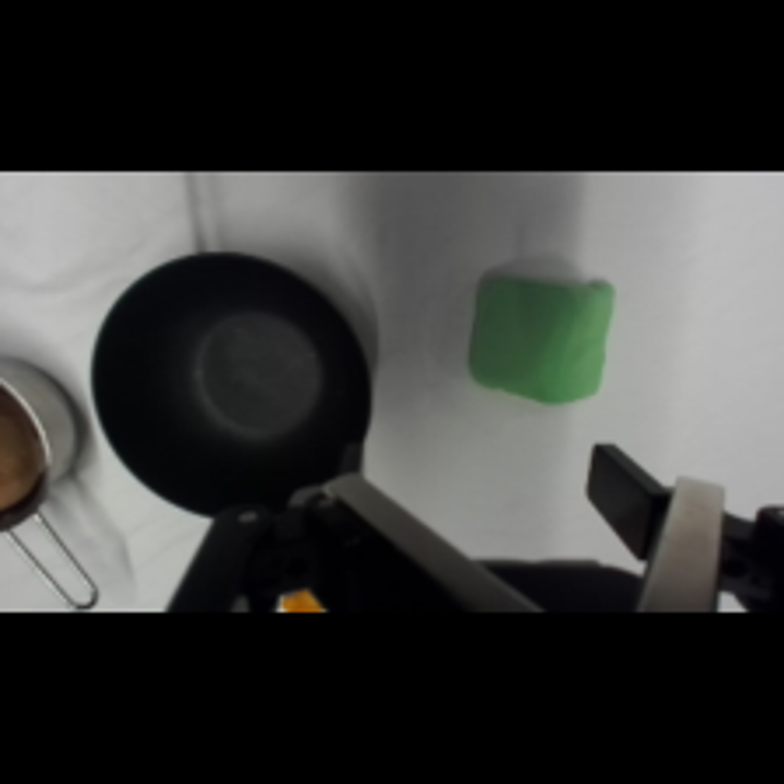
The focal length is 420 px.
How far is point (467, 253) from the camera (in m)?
0.303
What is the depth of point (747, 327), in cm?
31.8
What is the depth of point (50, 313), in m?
0.310
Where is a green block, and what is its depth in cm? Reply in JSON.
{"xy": [540, 337], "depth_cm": 28.0}
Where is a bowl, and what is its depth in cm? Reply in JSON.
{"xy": [232, 383], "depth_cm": 32.1}
